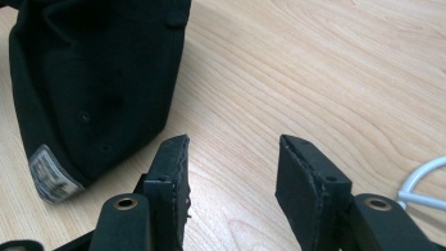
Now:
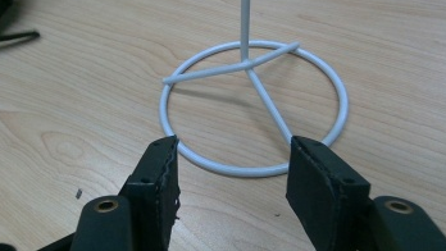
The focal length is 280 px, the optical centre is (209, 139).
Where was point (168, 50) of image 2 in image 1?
[384, 136]
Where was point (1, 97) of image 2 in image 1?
hidden
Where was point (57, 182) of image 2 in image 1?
out of view
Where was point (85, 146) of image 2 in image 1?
out of view
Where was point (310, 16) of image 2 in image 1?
out of view
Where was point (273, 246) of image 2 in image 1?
out of view
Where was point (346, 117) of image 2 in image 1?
out of view
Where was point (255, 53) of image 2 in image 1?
out of view
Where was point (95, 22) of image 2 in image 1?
[276, 63]
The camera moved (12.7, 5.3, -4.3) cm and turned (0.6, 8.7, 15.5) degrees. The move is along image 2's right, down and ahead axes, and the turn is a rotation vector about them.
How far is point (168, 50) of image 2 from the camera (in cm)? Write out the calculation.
In image 1: (384, 136)
Lens distortion: small
With the camera's turn undone = (384, 136) rotated by (-0.6, -8.7, -15.5) degrees = (324, 101)
Parallax in x = 324 - 168 = 156 px
Pixels from centre = 324 - 209 = 115 px
Depth = (focal length × move right - pixels from centre × move ahead) / parallax = (280 × 12.7 - 115 × (-4.3)) / 156 = (3556 - (-494.5)) / 156 = 4050.5 / 156 = 26.0 cm
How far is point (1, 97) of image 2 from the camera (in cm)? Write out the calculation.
In image 1: hidden, so can't triangulate
Depth ≈ 24.2 cm
